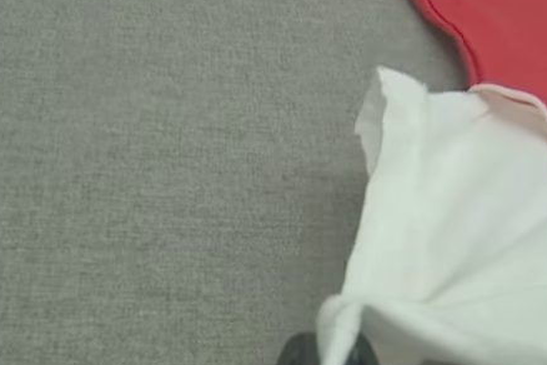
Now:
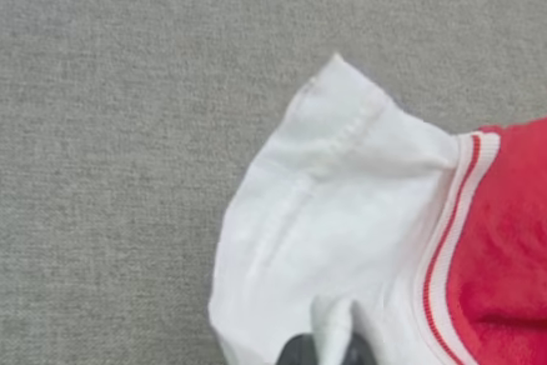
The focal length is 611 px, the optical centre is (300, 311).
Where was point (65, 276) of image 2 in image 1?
out of view
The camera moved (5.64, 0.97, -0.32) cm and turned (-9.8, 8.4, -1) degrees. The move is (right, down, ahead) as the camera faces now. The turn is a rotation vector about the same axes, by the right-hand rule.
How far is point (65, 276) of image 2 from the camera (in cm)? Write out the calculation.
Match in image 1: out of view, so can't triangulate
Estimated depth ≈ 16.1 cm
